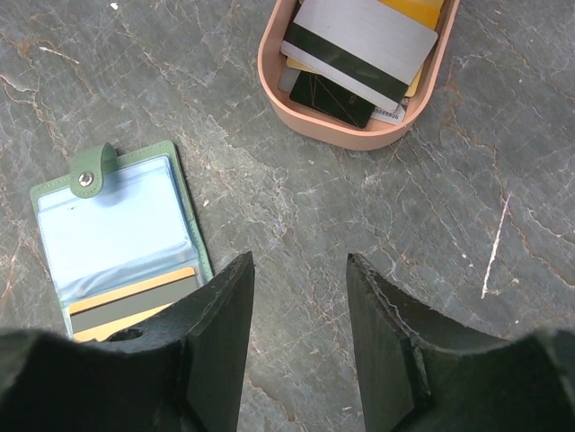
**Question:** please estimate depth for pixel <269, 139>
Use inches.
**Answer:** 10.3 in from the camera.

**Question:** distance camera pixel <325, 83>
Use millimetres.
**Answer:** That's 251 mm.

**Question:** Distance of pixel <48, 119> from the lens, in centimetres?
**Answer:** About 28.0 cm from the camera.

